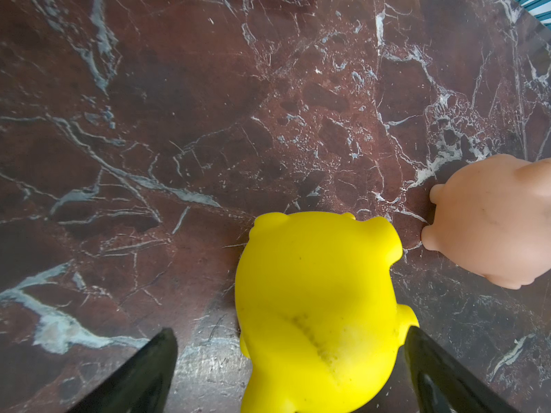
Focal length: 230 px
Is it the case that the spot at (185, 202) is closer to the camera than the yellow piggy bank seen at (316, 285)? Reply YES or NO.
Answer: NO.
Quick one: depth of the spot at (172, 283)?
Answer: 17.7 cm.
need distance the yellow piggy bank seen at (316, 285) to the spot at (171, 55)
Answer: 18.9 cm.
